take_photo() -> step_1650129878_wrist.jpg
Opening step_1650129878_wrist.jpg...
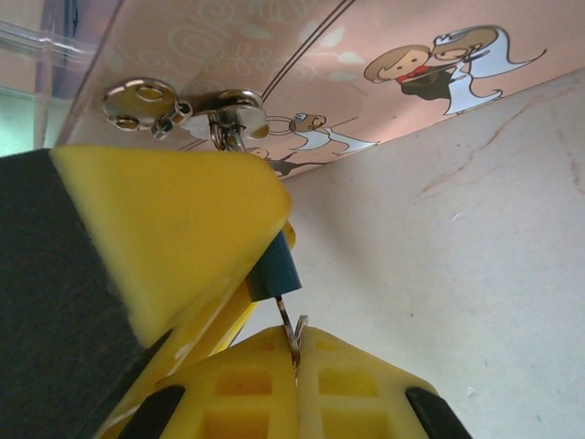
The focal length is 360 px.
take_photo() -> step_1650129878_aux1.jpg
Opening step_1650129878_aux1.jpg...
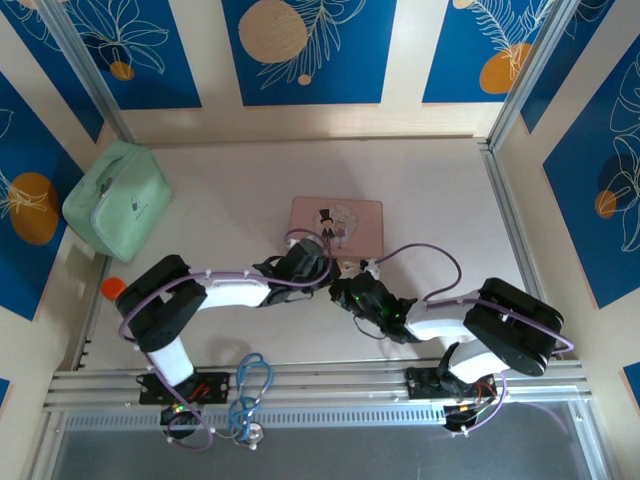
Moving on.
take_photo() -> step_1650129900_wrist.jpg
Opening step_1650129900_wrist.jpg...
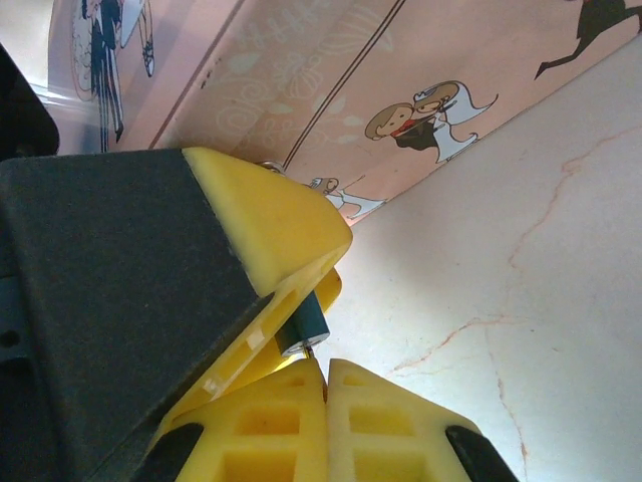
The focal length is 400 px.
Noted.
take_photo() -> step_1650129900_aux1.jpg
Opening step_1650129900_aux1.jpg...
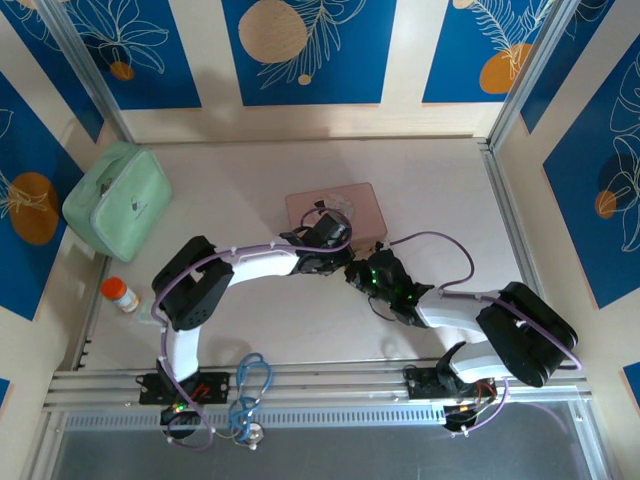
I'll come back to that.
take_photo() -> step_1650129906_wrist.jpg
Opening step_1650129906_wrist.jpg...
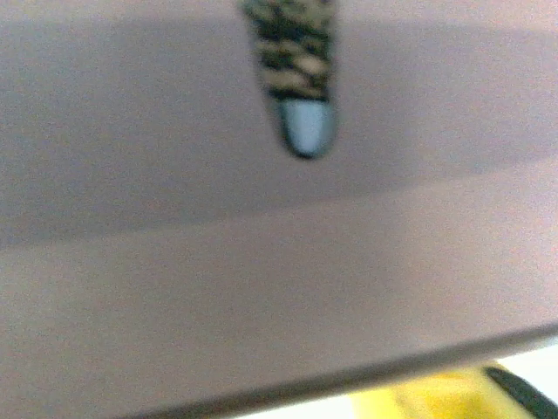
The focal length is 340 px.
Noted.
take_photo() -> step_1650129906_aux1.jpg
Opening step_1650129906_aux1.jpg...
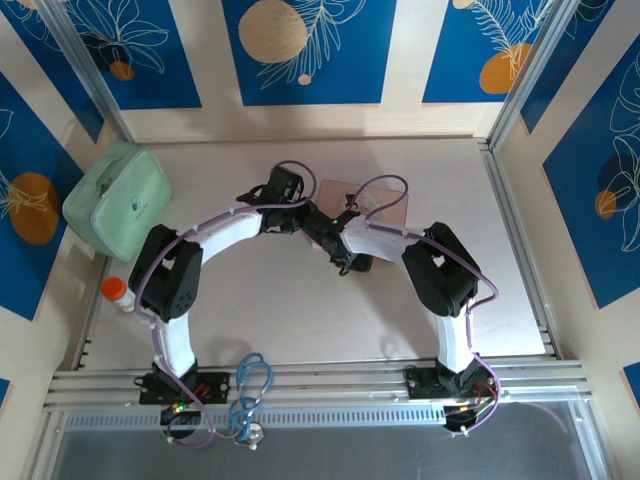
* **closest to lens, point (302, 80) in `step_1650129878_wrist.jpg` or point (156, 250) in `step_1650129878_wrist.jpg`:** point (156, 250) in `step_1650129878_wrist.jpg`
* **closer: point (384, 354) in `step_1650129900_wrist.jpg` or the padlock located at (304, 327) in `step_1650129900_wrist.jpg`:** padlock located at (304, 327) in `step_1650129900_wrist.jpg`
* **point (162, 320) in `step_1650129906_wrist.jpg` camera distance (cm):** 10
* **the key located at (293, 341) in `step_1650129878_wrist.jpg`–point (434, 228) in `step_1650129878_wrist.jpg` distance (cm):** 5
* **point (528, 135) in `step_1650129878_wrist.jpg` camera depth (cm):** 9
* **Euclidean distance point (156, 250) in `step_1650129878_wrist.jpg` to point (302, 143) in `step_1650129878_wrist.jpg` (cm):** 8
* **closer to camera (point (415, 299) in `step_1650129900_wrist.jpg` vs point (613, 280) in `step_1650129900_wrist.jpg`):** point (613, 280) in `step_1650129900_wrist.jpg`
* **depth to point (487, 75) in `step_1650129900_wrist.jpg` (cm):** 9
